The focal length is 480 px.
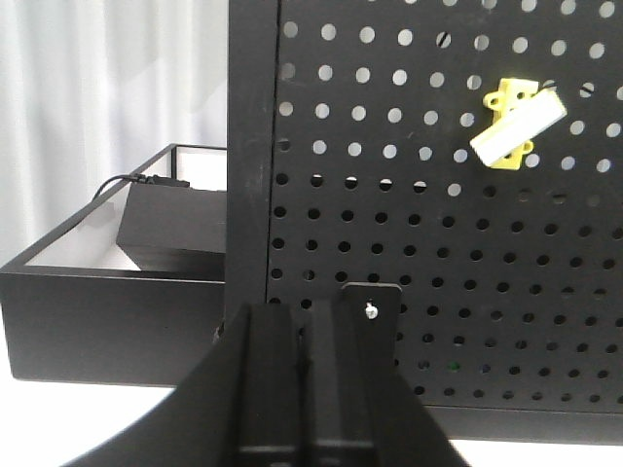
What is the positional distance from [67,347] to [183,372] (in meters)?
0.068

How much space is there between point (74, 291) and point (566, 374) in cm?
26.9

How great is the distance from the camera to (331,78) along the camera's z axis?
0.206m

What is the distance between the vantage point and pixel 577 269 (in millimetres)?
233

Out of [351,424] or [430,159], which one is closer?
[351,424]

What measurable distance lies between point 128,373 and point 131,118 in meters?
0.744

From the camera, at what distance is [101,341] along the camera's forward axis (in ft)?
0.925

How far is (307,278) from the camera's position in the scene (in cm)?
23.8

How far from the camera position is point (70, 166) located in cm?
97.6

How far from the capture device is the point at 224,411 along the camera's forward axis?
6.7 cm

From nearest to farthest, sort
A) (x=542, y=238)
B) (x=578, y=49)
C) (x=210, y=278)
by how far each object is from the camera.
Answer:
(x=578, y=49) → (x=542, y=238) → (x=210, y=278)

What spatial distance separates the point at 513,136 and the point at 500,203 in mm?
38

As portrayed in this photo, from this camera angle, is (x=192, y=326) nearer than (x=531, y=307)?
No

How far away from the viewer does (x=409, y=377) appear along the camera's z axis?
254 mm

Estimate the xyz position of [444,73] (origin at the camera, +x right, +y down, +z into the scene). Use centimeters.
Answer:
(6.1, -5.9, 20.6)

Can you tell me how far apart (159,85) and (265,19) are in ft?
2.570

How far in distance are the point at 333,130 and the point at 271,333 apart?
134mm

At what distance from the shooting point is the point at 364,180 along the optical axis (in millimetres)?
221

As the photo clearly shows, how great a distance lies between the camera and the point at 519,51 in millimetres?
202

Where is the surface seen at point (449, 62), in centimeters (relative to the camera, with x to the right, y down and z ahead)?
(6.3, -6.4, 20.4)

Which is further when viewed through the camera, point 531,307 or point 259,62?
point 531,307

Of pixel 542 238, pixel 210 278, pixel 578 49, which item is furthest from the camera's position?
pixel 210 278

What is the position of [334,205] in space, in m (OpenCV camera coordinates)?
(0.016, -0.003, 0.225)
